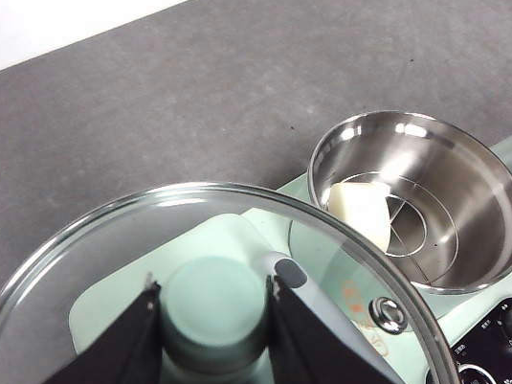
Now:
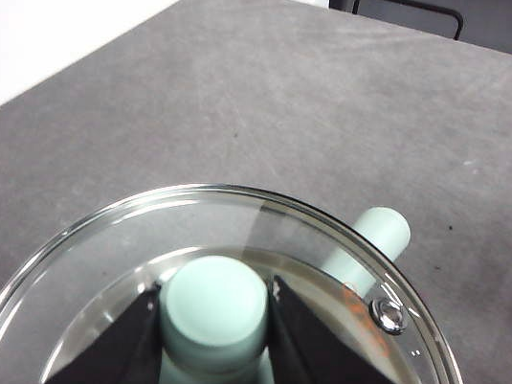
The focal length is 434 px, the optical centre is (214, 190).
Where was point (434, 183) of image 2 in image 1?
out of view
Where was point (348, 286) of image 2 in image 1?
moved
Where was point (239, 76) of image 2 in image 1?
[426, 10]
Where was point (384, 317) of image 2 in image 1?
moved
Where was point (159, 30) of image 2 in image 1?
out of view
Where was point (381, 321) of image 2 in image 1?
moved
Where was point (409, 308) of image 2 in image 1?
moved
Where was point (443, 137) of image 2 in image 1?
out of view
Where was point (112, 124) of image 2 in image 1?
[311, 24]
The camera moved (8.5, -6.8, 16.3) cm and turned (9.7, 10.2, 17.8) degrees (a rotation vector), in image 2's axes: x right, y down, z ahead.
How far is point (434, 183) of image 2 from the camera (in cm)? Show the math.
Same point in image 1: out of view, so can't triangulate
Estimated depth ≈ 45.2 cm
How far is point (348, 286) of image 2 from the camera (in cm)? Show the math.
Same point in image 1: it moved, so can't triangulate
Estimated depth ≈ 16.6 cm
